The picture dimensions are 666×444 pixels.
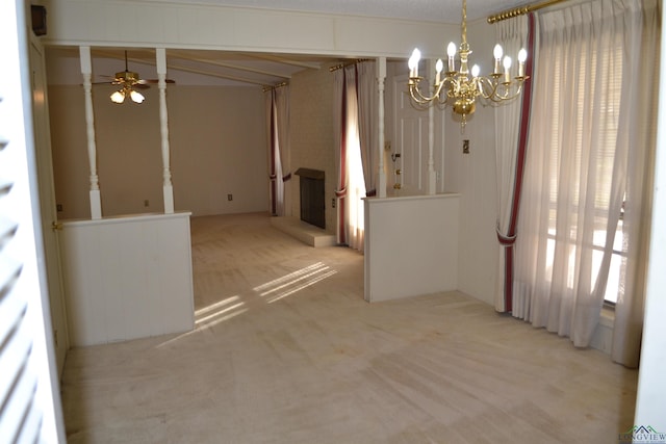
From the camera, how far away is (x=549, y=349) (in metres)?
3.96

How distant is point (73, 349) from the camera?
13.6 ft

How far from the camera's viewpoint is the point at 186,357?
13.0 feet

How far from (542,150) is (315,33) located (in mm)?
2164

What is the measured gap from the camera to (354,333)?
436 centimetres

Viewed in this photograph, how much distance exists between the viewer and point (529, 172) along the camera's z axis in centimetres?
436

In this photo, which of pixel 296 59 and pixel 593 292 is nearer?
pixel 593 292

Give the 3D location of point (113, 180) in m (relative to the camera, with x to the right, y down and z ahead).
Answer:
(-3.90, -0.74, 9.59)

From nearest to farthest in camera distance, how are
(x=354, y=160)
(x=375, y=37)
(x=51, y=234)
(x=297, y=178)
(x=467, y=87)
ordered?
(x=467, y=87) < (x=51, y=234) < (x=375, y=37) < (x=354, y=160) < (x=297, y=178)

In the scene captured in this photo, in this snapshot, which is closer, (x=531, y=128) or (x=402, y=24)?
(x=531, y=128)

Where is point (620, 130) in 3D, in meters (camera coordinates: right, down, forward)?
(1.89, -0.60, 3.53)

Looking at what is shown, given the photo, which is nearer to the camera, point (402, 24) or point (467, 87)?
point (467, 87)

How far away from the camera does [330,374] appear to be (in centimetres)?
362

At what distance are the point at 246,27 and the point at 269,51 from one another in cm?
27

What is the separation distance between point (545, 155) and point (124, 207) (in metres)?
7.74

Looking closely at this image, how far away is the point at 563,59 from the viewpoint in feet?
13.0

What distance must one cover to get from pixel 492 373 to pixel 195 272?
12.5ft

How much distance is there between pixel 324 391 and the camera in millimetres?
3395

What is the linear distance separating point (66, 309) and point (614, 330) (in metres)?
4.00

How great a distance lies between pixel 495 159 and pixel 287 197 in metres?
5.47

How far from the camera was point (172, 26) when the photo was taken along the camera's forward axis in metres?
4.26

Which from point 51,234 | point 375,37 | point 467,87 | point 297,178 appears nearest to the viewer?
point 467,87

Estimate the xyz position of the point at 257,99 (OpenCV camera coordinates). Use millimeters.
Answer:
(-1494, -2431, 10648)
